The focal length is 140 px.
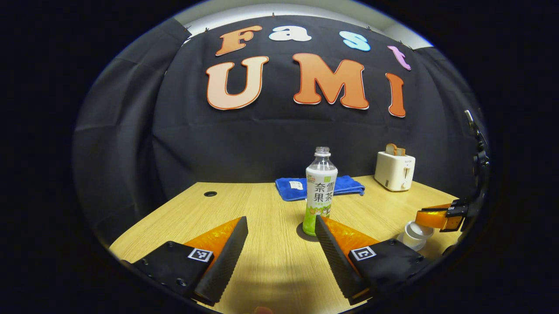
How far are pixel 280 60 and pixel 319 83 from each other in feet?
0.783

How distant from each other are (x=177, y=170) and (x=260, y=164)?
444 millimetres

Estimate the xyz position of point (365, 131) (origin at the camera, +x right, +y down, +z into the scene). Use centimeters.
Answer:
(44.6, -16.5, 61.6)

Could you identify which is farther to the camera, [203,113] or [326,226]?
[203,113]

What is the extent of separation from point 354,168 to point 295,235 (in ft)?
1.829

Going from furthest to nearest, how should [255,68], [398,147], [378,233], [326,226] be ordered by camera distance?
1. [398,147]
2. [255,68]
3. [378,233]
4. [326,226]

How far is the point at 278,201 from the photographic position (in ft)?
1.591

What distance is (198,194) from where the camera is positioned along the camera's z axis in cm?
49.6

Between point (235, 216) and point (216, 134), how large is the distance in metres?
0.428

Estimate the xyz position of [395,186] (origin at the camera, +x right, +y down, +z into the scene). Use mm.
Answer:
(493, 127, 436)

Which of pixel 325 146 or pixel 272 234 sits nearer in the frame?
pixel 272 234

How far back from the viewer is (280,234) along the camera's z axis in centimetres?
29.3

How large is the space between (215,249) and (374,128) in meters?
0.826

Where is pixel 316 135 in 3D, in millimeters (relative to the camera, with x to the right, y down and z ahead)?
(171, -129, 625)

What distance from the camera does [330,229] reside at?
0.111 m

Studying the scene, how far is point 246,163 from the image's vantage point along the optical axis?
643 millimetres

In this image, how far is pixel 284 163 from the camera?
65.7 centimetres

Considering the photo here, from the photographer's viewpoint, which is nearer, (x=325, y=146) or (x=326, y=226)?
(x=326, y=226)

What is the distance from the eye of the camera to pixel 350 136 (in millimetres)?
619

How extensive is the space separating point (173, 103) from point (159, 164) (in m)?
0.369

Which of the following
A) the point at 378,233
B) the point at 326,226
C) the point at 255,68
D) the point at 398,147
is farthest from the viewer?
the point at 398,147

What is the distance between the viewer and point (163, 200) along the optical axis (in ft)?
1.792

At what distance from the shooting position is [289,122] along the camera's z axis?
1.990 feet
